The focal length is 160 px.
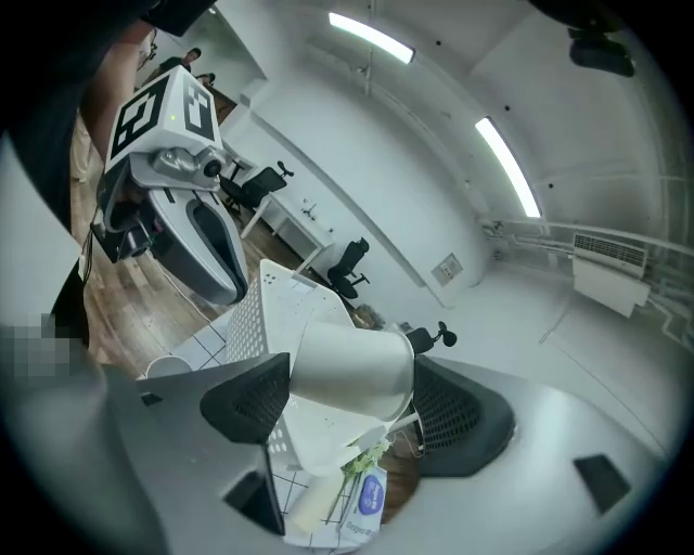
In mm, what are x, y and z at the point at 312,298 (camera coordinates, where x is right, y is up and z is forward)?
(-97, -58, 447)

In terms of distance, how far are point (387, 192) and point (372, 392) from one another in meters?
2.961

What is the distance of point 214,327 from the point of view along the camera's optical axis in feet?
1.067

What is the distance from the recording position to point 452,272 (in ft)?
9.370

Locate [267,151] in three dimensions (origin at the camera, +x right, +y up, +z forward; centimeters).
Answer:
(-151.7, 239.2, 246.2)

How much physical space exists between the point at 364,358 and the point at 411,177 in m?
3.119

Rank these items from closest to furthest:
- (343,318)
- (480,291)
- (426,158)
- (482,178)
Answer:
(343,318) → (482,178) → (426,158) → (480,291)

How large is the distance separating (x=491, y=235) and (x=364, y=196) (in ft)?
8.213

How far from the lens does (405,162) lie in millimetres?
2362

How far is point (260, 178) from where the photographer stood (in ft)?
6.998

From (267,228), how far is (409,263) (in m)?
2.770

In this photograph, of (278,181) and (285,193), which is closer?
(278,181)

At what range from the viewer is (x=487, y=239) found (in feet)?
8.615

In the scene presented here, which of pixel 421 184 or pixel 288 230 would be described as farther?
pixel 288 230

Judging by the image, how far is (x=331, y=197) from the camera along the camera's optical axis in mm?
2678

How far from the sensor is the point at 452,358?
2.214 metres

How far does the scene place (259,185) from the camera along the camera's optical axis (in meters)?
2.034

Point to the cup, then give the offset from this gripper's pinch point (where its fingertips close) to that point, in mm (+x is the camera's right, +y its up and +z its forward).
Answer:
(352, 369), offset (10, 2, -22)
